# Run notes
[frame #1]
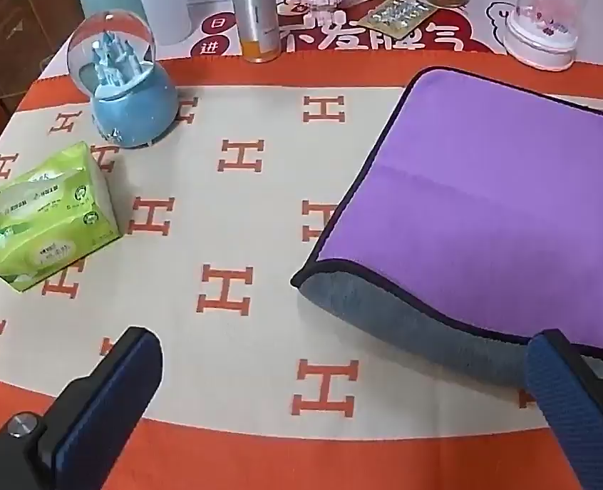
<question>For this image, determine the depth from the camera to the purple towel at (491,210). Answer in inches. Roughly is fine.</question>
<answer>15 inches.</answer>
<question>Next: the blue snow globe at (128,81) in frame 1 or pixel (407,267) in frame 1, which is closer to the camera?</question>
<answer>Pixel (407,267) in frame 1.</answer>
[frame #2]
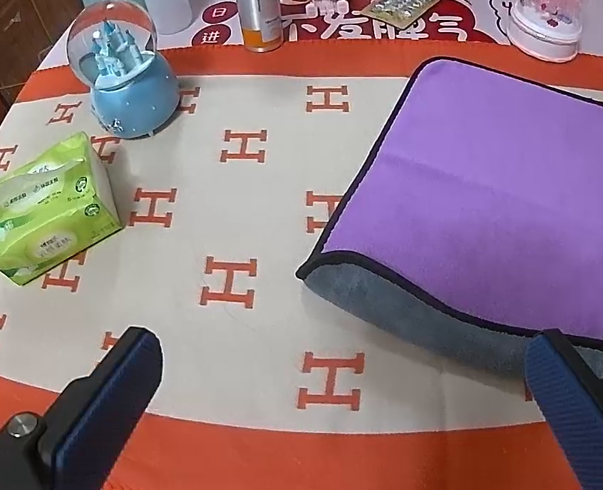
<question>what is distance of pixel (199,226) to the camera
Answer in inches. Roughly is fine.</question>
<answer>16 inches.</answer>
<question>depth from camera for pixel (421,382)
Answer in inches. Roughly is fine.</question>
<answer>12 inches.</answer>
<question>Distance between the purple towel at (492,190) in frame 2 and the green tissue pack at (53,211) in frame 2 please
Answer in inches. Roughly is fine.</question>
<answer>16 inches.</answer>
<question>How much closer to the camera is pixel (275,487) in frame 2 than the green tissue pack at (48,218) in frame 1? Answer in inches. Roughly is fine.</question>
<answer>3 inches.</answer>
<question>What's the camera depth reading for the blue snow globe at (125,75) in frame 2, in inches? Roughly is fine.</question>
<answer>16 inches.</answer>
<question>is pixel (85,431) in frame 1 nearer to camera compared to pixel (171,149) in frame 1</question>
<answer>Yes.</answer>
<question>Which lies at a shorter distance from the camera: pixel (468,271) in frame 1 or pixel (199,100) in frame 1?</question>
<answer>Pixel (468,271) in frame 1.</answer>
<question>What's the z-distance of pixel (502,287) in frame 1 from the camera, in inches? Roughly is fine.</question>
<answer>13 inches.</answer>
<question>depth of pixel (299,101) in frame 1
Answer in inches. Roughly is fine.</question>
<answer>19 inches.</answer>
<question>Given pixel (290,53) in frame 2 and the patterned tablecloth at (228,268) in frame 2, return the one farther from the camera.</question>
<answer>Pixel (290,53) in frame 2.</answer>
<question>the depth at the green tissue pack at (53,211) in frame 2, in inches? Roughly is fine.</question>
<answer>14 inches.</answer>
